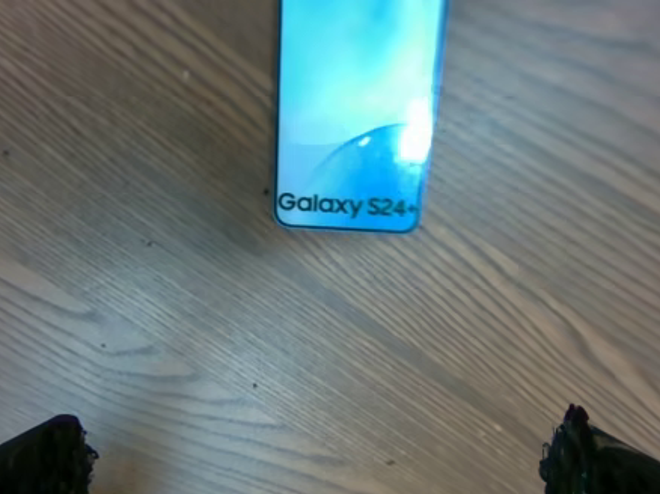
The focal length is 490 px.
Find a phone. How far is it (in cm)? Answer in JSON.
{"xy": [360, 45], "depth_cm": 22.2}
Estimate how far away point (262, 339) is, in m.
0.286
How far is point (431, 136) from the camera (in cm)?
23.7
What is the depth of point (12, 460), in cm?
7.5
